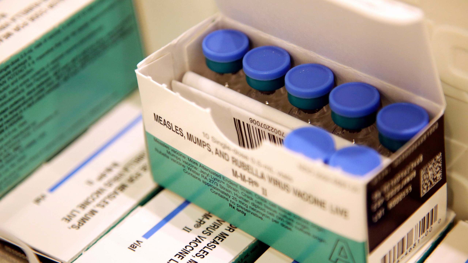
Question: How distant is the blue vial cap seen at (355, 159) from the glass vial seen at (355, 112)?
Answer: 0.017 m

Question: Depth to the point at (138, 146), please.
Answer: 0.294 m

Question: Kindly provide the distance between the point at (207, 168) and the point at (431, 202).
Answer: 0.073 m

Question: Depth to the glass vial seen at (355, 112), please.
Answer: 0.215 m

